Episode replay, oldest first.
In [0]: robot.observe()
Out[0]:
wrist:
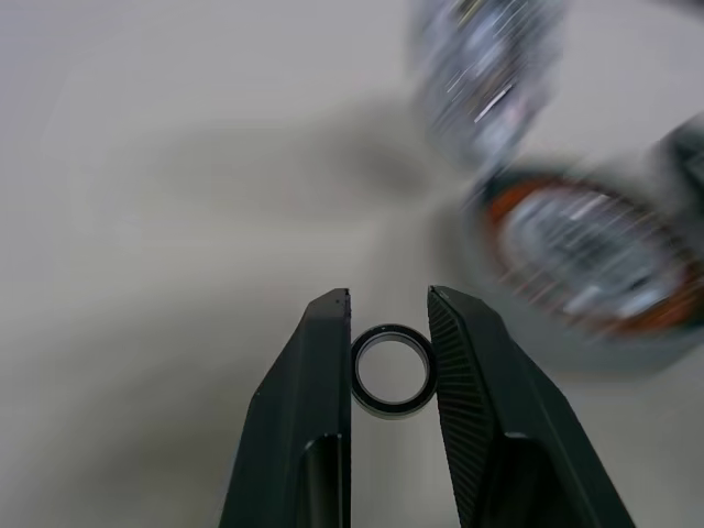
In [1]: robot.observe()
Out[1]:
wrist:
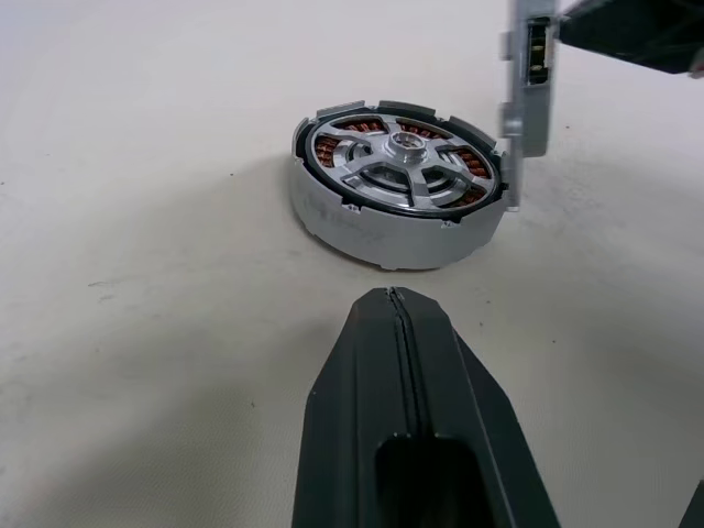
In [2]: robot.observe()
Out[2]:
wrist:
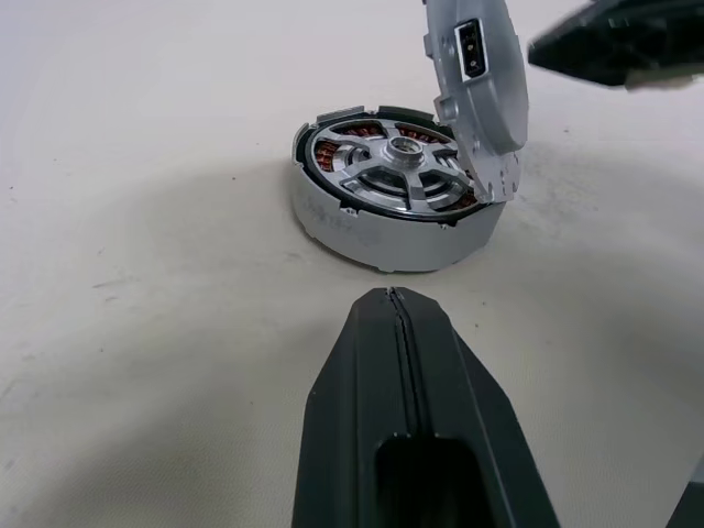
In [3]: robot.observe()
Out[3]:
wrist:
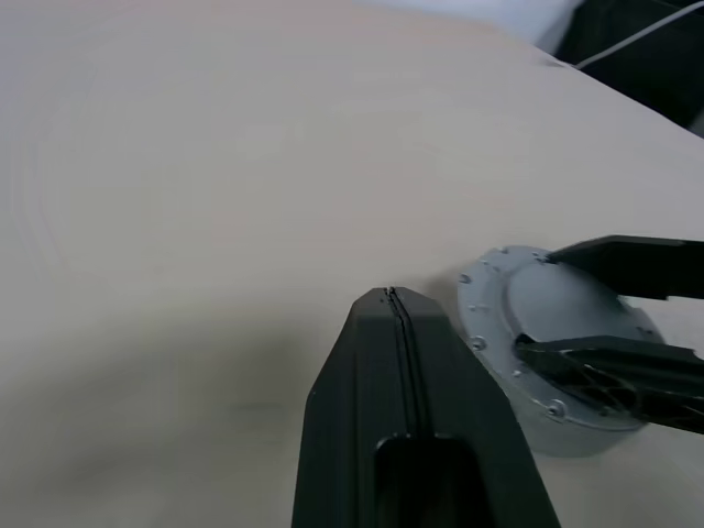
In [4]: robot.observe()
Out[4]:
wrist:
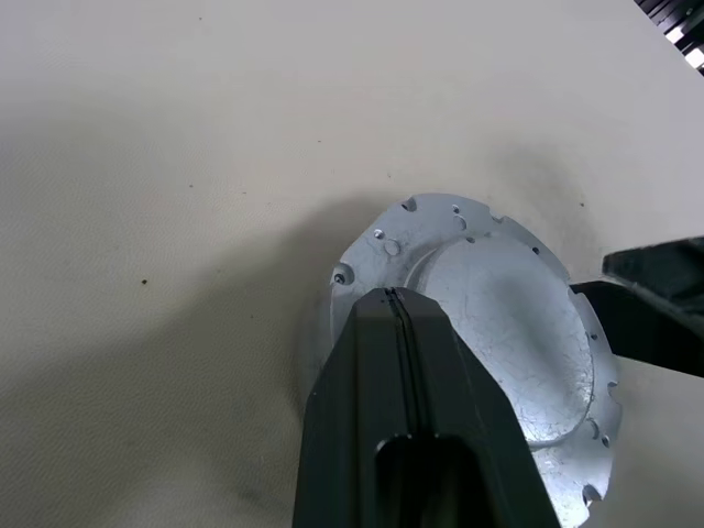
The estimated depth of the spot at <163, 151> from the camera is 0.130 m.
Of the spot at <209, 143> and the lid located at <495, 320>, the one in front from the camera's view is the lid located at <495, 320>.
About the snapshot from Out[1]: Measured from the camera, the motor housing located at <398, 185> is 0.165 m away.
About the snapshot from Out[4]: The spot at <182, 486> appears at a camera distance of 0.097 m.
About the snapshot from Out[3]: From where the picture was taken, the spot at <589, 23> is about 0.898 m away.
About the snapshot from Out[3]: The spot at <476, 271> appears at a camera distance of 0.196 m.
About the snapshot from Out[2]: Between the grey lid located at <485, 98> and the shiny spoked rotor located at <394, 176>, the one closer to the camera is the grey lid.
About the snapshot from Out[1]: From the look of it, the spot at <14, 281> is 0.139 m from the camera.
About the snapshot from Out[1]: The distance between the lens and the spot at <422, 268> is 0.167 m.
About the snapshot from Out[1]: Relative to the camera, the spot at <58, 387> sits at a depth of 0.116 m.
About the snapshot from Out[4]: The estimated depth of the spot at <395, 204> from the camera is 0.125 m.
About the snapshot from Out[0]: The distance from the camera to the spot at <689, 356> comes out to 0.150 m.
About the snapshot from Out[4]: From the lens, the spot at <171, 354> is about 0.108 m away.
